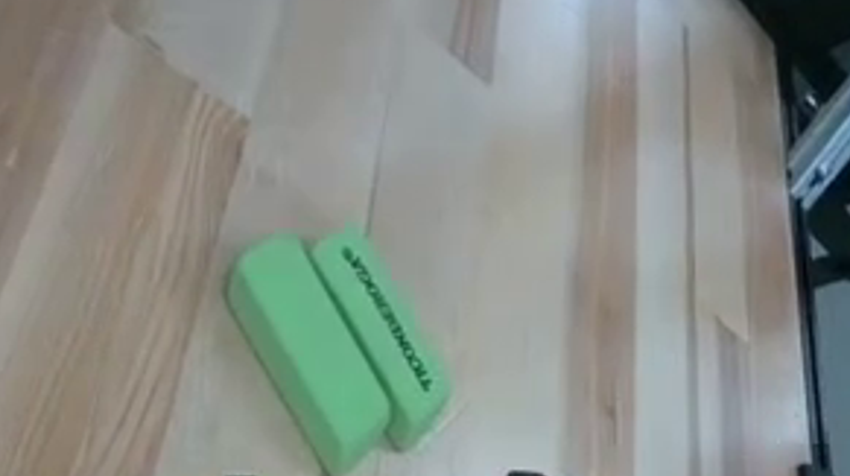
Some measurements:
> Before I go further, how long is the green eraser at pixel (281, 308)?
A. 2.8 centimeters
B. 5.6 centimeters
B
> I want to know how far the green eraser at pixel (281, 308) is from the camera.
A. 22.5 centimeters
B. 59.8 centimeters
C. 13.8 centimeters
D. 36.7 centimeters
A
